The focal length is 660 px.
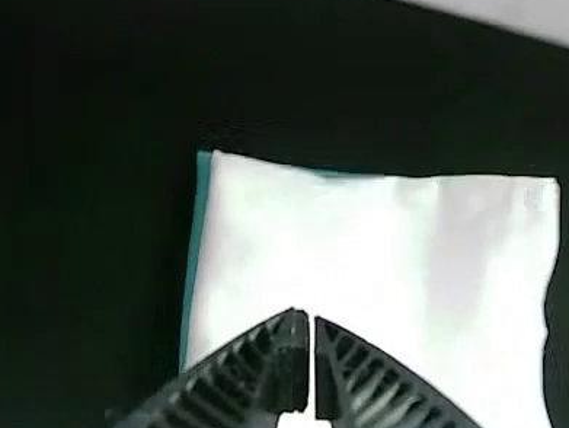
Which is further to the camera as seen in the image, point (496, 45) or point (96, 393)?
point (496, 45)

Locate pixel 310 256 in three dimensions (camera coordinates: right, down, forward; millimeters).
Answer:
(13, 21, 325)

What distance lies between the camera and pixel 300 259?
32.3 centimetres

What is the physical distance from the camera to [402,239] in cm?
33.8

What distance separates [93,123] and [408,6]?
195mm

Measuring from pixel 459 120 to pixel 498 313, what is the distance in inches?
4.47

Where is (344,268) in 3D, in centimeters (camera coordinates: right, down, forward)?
(3.0, 2.7, 32.6)

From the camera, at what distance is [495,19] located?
39.5 centimetres

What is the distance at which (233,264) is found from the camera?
315 millimetres

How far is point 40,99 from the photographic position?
13.04 inches

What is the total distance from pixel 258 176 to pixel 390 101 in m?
0.094

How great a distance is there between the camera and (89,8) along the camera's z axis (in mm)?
351

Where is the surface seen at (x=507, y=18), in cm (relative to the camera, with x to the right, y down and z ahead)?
(13.4, -11.8, 39.2)

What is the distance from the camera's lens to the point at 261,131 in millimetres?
349

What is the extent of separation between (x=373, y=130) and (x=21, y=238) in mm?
185

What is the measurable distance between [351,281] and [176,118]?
12.1 cm

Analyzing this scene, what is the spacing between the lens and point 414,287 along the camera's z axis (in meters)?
0.332

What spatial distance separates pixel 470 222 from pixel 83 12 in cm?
22.9

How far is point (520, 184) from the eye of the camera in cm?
36.5
